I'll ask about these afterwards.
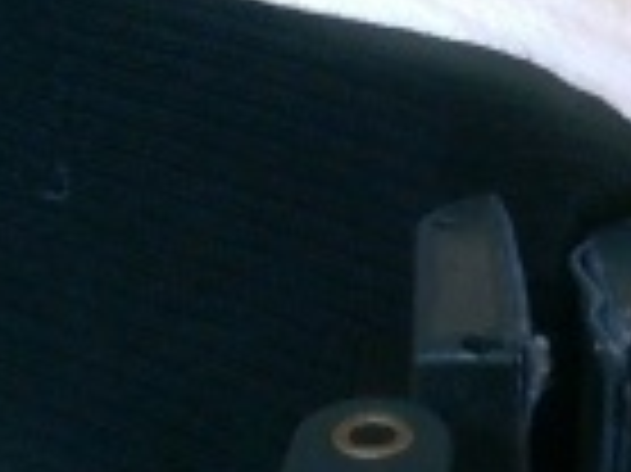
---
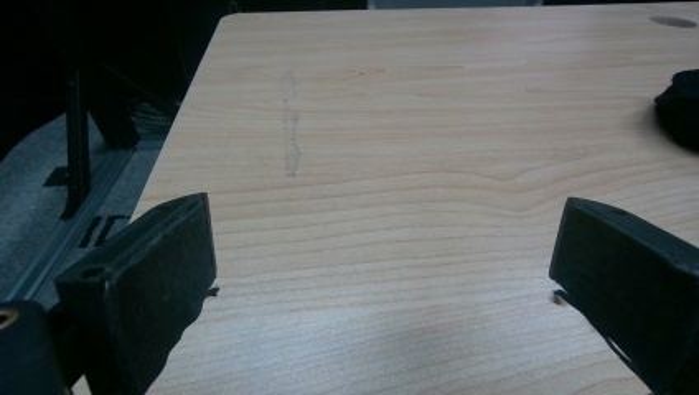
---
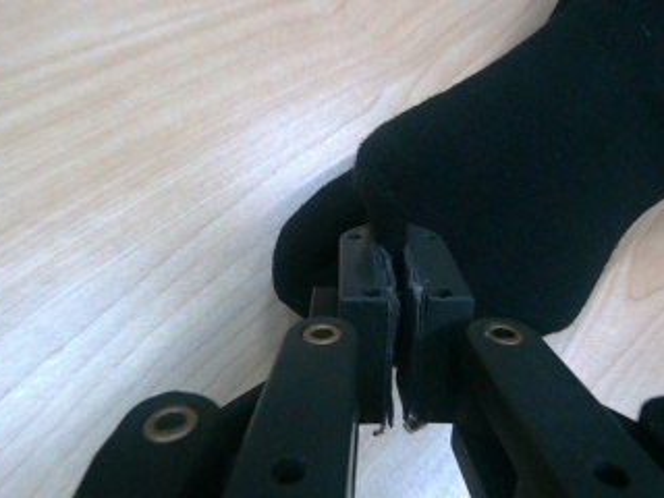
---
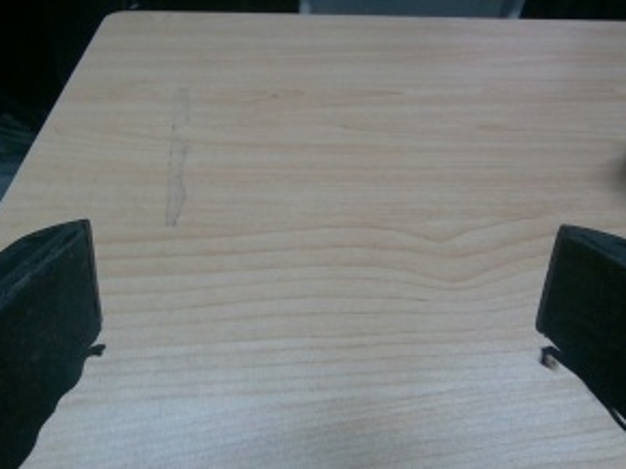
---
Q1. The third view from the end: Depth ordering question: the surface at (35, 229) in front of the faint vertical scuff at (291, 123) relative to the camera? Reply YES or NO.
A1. NO

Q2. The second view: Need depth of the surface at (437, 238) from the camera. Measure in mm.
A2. 170 millimetres

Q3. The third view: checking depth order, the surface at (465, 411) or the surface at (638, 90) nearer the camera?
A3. the surface at (465, 411)

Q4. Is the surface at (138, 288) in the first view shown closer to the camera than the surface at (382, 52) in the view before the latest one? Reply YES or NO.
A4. YES

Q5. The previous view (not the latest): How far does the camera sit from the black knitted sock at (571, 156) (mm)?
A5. 187 millimetres

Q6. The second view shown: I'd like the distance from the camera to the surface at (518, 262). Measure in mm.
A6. 159 millimetres

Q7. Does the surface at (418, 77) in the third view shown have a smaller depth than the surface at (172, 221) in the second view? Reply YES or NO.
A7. NO

